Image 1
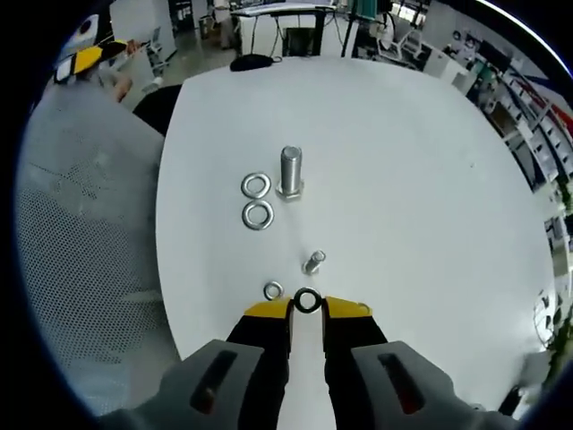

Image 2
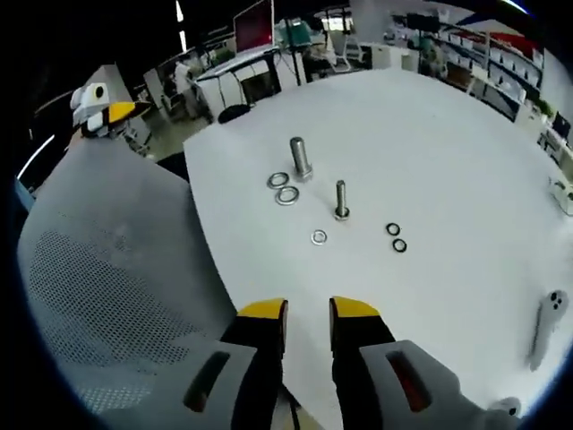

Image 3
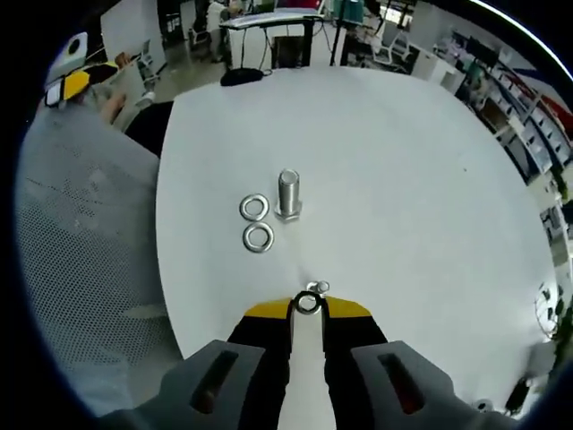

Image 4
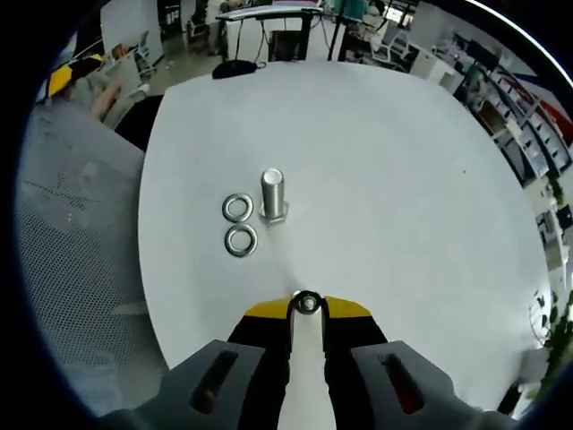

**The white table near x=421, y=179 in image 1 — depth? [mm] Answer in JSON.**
{"value_mm": 246}

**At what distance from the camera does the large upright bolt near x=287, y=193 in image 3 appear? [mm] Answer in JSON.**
{"value_mm": 175}

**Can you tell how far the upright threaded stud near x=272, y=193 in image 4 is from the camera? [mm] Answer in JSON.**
{"value_mm": 154}

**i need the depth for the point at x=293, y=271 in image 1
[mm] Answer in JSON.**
{"value_mm": 184}

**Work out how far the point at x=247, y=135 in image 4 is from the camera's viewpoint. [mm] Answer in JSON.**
{"value_mm": 254}

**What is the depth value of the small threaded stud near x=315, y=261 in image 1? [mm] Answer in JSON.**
{"value_mm": 134}

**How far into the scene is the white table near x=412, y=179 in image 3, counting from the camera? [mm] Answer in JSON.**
{"value_mm": 263}

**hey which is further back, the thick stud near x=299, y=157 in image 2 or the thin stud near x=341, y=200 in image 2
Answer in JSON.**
{"value": "thick stud"}

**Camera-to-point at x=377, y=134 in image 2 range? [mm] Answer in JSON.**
{"value_mm": 333}

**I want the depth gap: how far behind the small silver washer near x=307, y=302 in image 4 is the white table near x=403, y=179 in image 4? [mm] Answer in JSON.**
{"value_mm": 136}

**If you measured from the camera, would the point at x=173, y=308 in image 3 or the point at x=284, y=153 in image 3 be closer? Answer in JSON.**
{"value": "point at x=173, y=308 in image 3"}

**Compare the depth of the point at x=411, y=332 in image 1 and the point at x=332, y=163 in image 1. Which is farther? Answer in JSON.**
{"value": "point at x=332, y=163 in image 1"}

